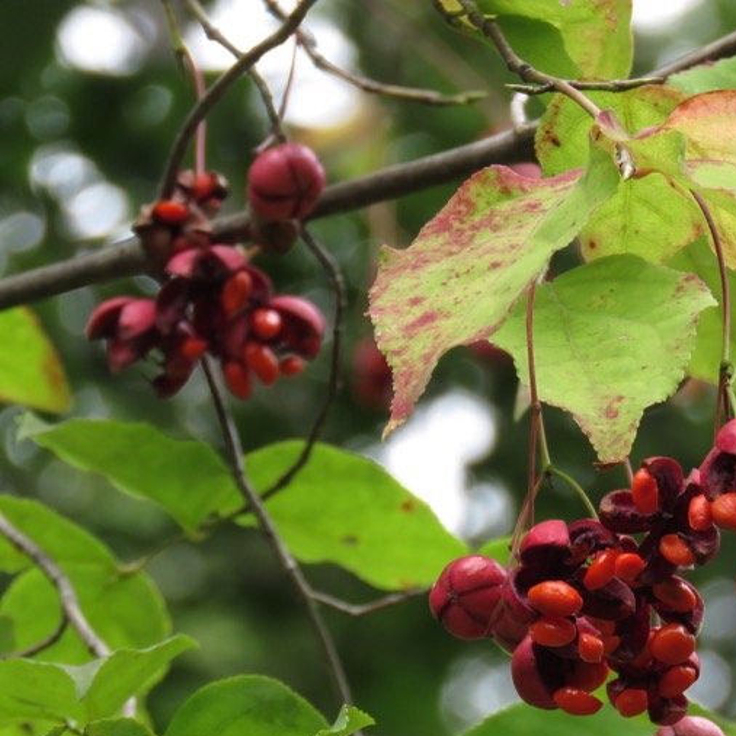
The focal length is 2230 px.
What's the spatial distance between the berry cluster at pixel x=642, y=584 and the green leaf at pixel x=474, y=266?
0.040 m
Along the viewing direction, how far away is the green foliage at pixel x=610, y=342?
0.248 m
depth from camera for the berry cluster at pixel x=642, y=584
0.247 m
